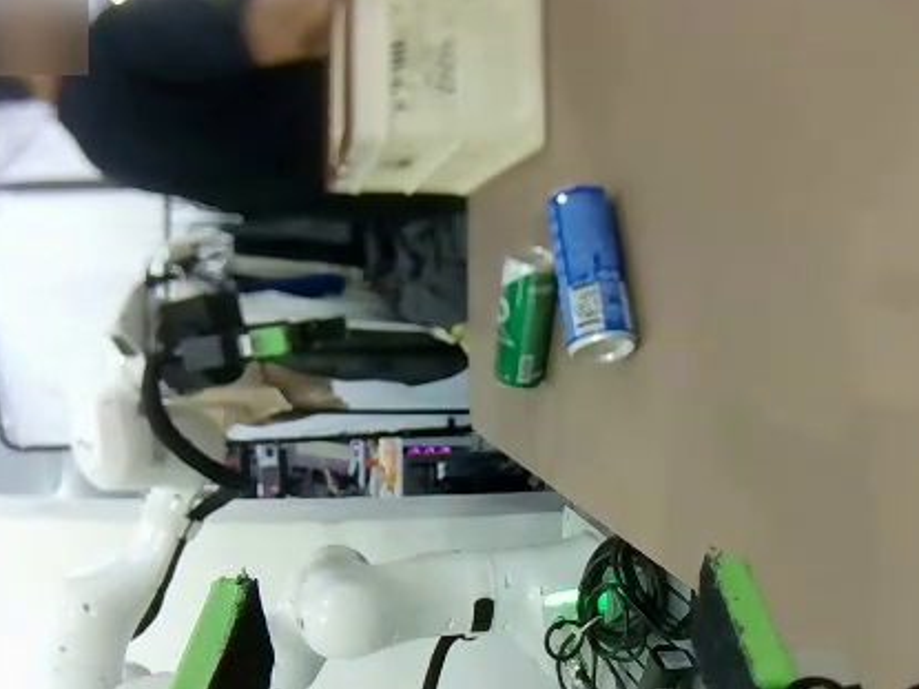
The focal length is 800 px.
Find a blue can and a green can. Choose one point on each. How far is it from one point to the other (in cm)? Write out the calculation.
Blue can: at (596, 315), depth: about 57.5 cm
Green can: at (528, 273), depth: about 76.2 cm
Offset in the image plane: about 5.5 cm
Depth offset = 76.2 - 57.5 = 18.7 cm
Distance = sqrt(offset in the image plane^2 + depth offset^2) = sqrt(5.5^2 + 18.7^2) = 19.5 cm
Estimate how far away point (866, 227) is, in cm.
33.0
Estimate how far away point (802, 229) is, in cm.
38.1
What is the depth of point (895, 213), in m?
0.311
